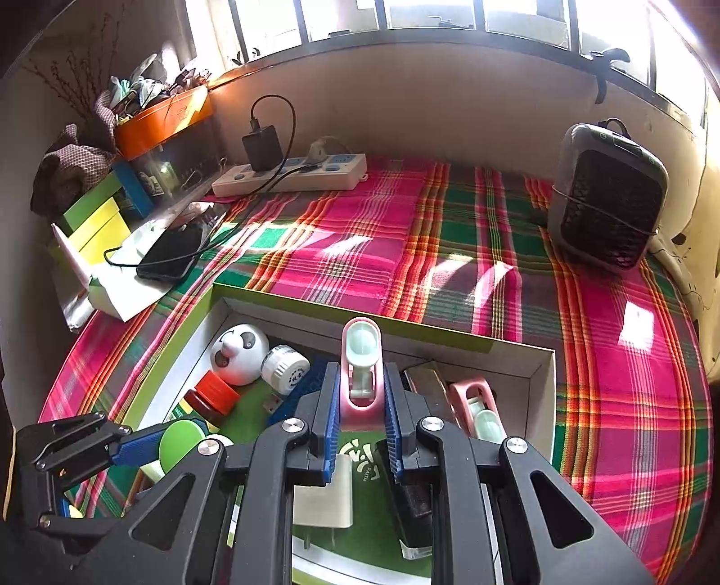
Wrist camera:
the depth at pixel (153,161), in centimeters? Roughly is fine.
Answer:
Depth: 38 cm.
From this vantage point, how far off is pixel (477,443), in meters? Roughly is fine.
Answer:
Depth: 0.07 m.
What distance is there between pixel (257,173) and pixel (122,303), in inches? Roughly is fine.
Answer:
About 11 in.
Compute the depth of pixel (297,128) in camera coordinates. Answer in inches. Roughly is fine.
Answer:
Looks like 17 in.
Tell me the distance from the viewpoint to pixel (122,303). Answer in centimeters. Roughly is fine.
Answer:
The camera is 21 cm from pixel (122,303).
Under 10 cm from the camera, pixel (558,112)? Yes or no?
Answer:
no
